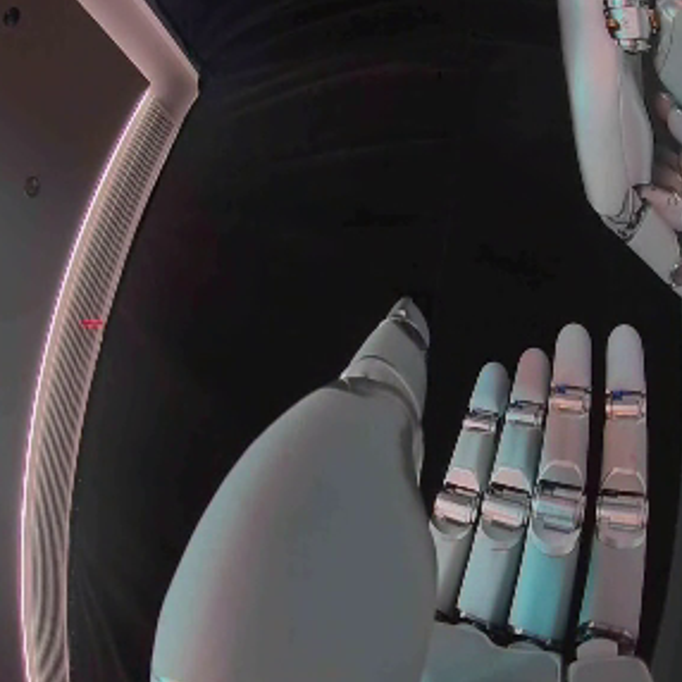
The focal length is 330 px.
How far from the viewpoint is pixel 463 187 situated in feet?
2.216

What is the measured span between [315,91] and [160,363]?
834 millimetres

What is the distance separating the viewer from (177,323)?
93.5 cm

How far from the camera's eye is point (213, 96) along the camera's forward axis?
1.319 meters

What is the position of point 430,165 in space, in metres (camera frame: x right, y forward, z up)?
(0.199, 0.727, 0.340)

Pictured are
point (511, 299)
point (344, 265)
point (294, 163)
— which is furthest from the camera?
point (294, 163)

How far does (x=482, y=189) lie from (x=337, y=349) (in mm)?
423

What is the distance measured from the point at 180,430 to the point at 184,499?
0.490ft

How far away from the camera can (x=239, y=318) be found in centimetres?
82.3

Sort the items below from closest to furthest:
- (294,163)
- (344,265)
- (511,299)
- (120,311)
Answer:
(511,299), (344,265), (294,163), (120,311)

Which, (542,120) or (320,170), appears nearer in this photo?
(542,120)

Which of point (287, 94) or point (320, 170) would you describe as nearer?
point (320, 170)

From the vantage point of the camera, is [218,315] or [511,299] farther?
[218,315]

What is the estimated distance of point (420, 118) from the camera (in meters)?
0.787

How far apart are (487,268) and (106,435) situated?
1.244 m

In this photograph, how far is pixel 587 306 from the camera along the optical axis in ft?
1.628

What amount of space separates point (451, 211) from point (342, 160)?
1.085ft

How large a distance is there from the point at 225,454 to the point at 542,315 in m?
0.720

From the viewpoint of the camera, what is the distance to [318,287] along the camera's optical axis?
0.745m

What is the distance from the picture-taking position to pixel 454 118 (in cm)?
74.7

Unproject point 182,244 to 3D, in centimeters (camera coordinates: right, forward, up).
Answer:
(-53.4, 104.3, 27.6)

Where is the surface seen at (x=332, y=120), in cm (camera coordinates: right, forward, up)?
(-3.8, 91.4, 52.7)

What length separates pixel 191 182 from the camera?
114.4 centimetres
